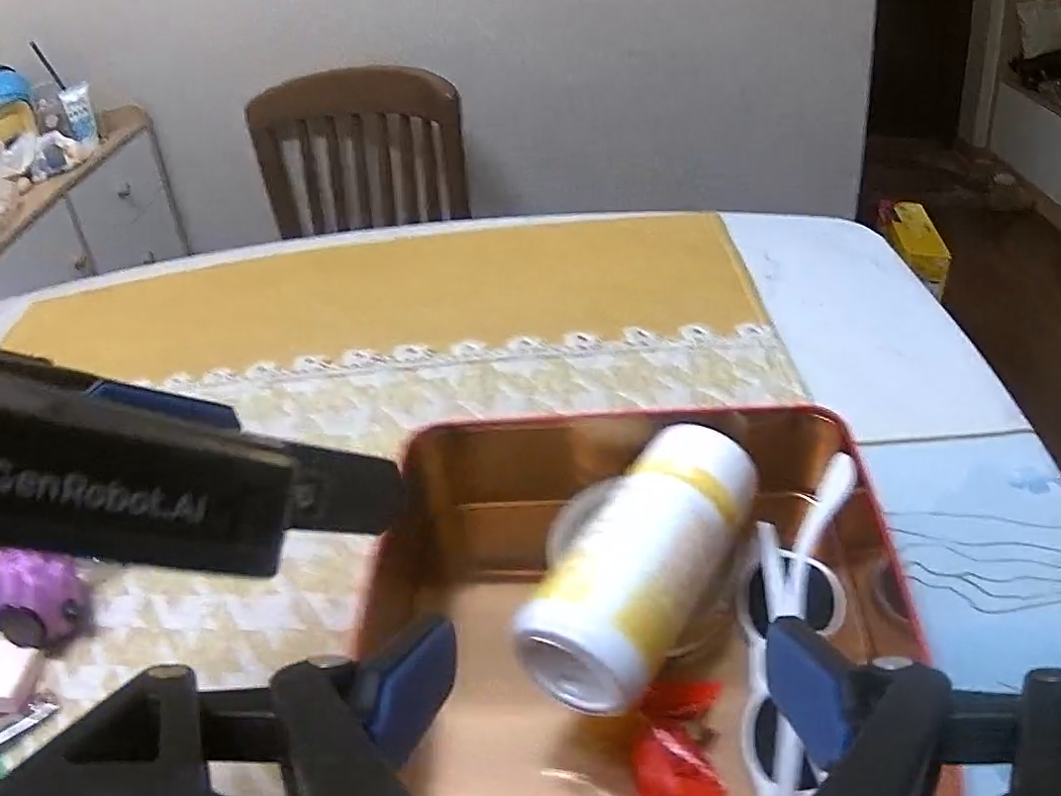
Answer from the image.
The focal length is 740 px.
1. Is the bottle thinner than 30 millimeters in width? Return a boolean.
False
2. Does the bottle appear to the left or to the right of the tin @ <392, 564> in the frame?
right
